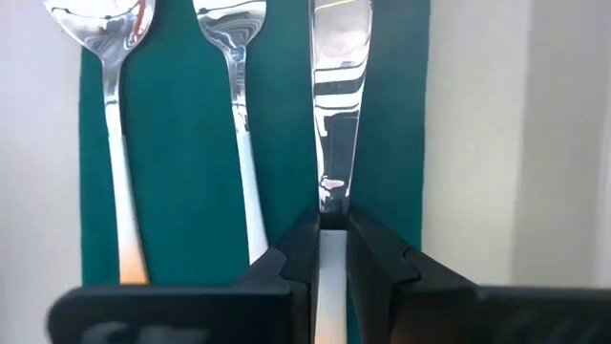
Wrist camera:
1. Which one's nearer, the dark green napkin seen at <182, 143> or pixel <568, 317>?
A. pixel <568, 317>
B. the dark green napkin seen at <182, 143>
A.
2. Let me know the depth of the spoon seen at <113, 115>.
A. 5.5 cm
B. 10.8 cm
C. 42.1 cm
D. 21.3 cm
B.
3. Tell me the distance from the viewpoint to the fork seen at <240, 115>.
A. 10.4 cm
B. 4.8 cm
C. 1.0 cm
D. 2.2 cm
A.
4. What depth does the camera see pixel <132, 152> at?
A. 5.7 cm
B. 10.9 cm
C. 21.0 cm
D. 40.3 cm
B.
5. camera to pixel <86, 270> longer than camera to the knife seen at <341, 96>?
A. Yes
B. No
A.
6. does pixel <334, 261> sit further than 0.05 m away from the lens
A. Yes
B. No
A.
